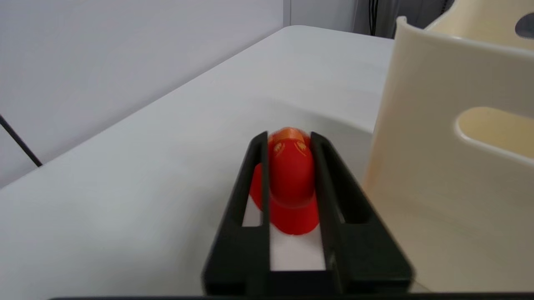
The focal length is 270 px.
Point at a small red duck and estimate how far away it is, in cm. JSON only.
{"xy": [290, 179], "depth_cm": 11.5}
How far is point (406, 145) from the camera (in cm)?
10.4
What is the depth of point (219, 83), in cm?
33.4
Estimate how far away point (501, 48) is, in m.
0.069
